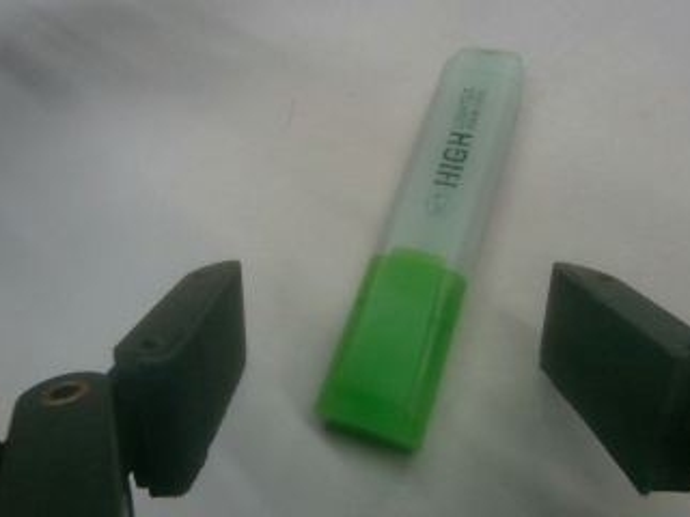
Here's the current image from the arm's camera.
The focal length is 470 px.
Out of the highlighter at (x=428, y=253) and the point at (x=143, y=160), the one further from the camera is the point at (x=143, y=160).
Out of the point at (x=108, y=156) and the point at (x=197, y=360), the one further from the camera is the point at (x=108, y=156).
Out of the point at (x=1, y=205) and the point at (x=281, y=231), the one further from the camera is the point at (x=1, y=205).
